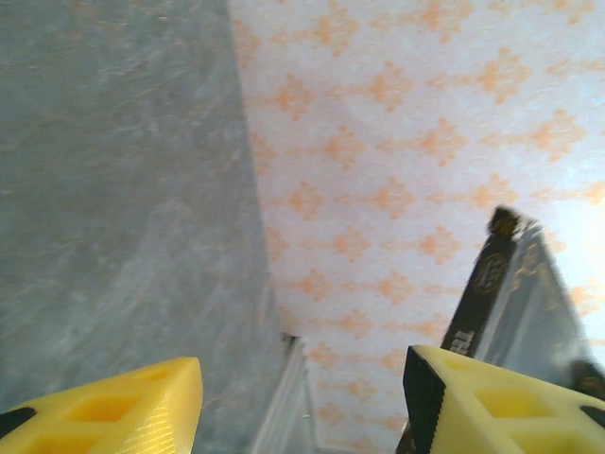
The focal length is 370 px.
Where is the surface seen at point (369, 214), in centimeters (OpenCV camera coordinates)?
(9.9, -1.9, 51.8)

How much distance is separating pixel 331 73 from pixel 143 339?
366 mm

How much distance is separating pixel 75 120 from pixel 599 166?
517 millimetres

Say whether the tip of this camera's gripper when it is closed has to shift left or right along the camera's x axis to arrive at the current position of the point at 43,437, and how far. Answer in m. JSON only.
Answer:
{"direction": "left", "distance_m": 0.041}

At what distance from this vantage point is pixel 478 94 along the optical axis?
0.425 m

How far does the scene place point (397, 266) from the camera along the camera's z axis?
0.538 m

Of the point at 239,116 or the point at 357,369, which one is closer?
the point at 239,116

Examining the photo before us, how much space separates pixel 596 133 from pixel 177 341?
1.591 ft

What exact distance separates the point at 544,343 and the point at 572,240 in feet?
1.345

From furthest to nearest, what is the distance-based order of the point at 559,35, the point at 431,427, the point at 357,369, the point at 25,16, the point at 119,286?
the point at 357,369, the point at 559,35, the point at 119,286, the point at 25,16, the point at 431,427

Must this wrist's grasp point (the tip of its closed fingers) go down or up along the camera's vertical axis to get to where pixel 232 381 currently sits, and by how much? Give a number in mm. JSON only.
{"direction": "down", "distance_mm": 129}

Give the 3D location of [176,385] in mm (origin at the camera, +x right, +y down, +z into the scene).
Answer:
(-25, 32, 76)

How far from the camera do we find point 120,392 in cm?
7.1

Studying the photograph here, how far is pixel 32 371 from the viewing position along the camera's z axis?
18.6cm

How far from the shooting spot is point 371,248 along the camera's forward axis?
21.16 inches

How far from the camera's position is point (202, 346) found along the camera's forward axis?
1.110 ft

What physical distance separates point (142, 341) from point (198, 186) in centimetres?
13.8

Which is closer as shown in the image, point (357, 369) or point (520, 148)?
point (520, 148)

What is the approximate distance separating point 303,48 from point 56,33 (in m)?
0.315

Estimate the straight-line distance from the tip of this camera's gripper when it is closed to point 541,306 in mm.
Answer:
95

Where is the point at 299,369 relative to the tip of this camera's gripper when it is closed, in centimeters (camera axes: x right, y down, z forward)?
(0.1, 19.9, 52.1)

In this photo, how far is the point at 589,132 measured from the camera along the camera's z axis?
0.411 metres

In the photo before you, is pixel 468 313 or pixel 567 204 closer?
pixel 468 313

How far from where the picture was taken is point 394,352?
599mm

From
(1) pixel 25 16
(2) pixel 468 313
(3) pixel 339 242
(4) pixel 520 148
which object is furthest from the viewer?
(3) pixel 339 242

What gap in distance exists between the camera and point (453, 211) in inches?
19.15

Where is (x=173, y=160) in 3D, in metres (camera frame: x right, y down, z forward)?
(-0.100, -0.054, 0.297)
